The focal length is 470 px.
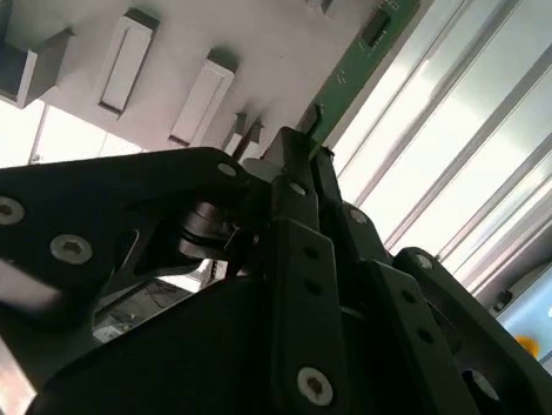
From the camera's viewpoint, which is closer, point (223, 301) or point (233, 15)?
point (223, 301)

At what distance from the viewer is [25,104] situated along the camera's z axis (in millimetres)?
230

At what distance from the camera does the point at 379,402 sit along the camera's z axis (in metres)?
0.08

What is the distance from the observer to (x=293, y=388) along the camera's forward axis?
0.06 meters

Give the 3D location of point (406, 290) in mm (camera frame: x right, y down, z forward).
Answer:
(27, 17, 97)

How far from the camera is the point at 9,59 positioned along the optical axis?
0.24 m

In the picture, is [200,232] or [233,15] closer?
[200,232]

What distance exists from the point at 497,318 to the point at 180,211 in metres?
0.29

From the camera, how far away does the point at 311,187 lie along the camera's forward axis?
5.19 inches

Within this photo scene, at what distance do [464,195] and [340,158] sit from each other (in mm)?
88

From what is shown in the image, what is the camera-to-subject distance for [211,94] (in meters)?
0.25

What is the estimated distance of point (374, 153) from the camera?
29.2cm

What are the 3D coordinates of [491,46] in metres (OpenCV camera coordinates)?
(0.119, -0.088, 0.252)

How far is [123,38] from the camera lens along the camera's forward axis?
23.7cm

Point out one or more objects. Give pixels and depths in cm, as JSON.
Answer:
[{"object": "ram", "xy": [364, 53], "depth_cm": 15.4}]

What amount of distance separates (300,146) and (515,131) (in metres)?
0.19

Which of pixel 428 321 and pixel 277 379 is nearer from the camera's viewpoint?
pixel 277 379

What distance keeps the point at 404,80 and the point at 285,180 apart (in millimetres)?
166
